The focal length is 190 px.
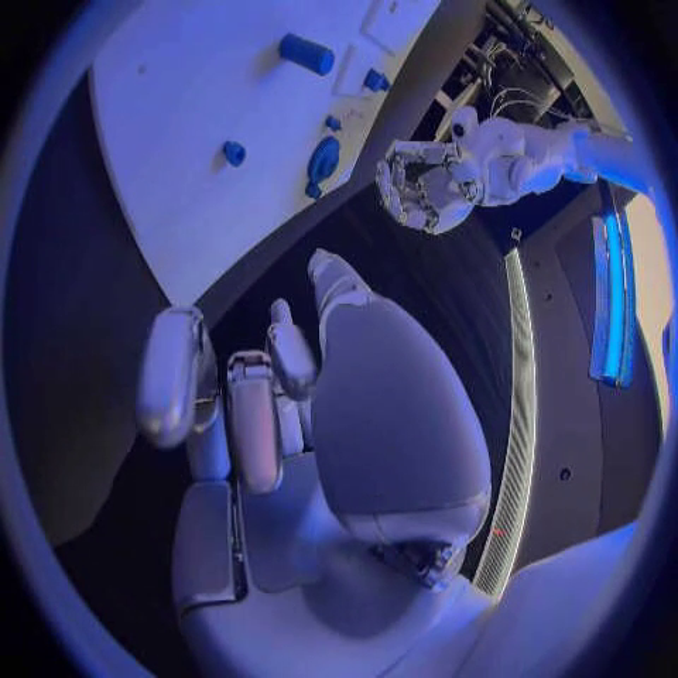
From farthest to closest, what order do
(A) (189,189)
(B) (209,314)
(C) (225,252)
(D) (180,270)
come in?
(B) (209,314) > (C) (225,252) > (D) (180,270) > (A) (189,189)

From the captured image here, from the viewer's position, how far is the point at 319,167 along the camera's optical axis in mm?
221

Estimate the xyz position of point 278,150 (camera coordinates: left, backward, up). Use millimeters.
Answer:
(58, -154, 156)

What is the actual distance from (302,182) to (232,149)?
15.1 centimetres

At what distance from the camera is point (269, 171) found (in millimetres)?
166

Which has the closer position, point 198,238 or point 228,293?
point 198,238

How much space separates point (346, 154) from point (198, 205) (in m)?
0.267

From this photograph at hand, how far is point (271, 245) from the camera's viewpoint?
0.980ft

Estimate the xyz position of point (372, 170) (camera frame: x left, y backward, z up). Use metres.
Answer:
(-0.106, -0.455, 0.385)

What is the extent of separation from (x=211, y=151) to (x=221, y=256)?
103 mm

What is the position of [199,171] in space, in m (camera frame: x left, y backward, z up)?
(0.102, -0.100, 0.101)

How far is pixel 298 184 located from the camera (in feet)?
0.745

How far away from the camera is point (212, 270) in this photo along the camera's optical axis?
0.186 meters

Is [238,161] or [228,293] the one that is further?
[228,293]

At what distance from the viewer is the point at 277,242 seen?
0.309 meters

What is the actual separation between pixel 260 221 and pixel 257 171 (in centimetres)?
6.2

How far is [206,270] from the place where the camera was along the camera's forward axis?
0.177 meters

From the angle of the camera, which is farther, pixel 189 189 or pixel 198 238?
pixel 198 238

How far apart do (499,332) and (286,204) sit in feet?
6.649

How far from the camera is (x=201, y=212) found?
0.126 metres

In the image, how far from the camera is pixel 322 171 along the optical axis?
0.227m

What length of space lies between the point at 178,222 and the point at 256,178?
0.284ft

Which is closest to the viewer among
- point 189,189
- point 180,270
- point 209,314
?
point 189,189
